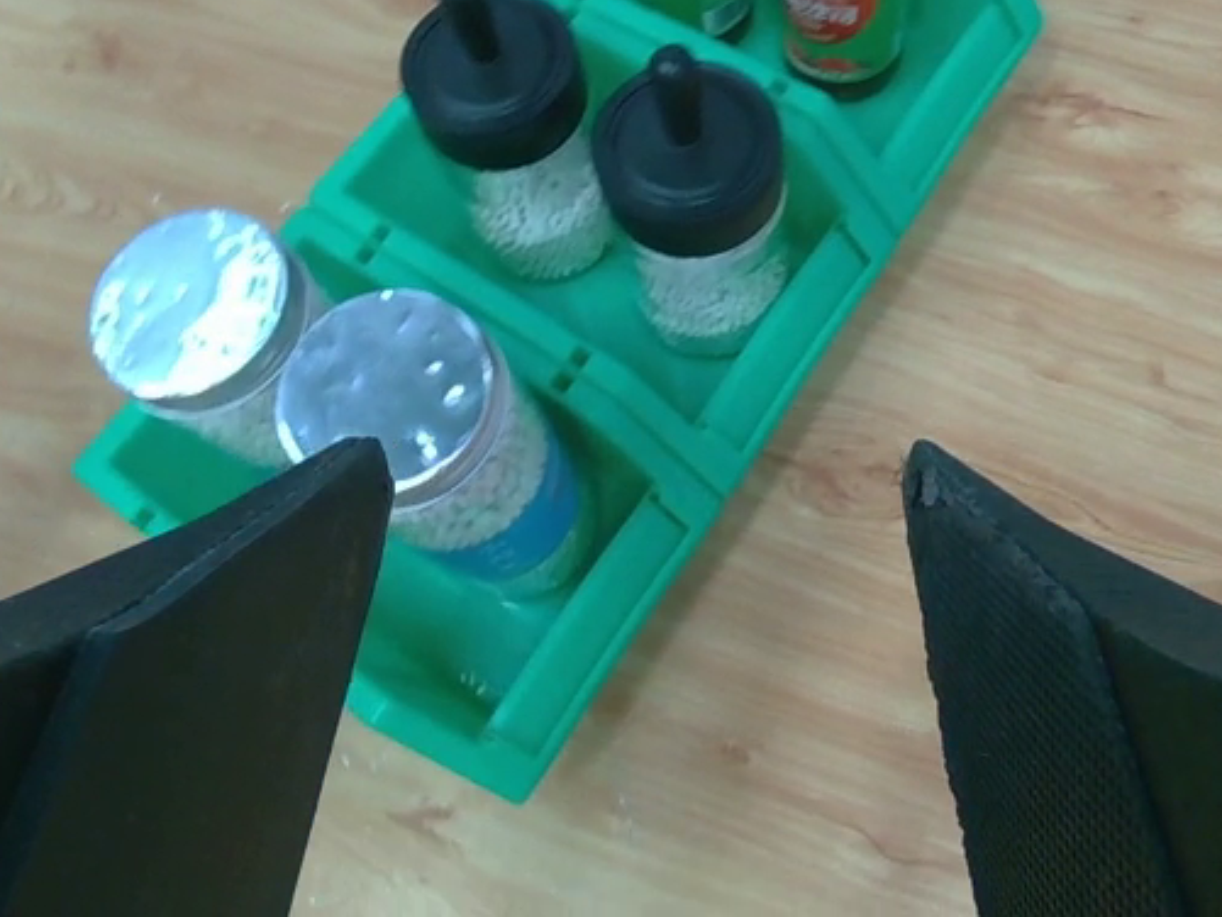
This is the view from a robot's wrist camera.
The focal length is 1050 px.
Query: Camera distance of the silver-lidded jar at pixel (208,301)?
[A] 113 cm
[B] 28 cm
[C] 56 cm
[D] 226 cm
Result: [B] 28 cm
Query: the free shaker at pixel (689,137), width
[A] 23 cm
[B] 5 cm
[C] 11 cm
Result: [B] 5 cm
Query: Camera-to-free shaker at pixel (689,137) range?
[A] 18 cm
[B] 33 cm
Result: [B] 33 cm
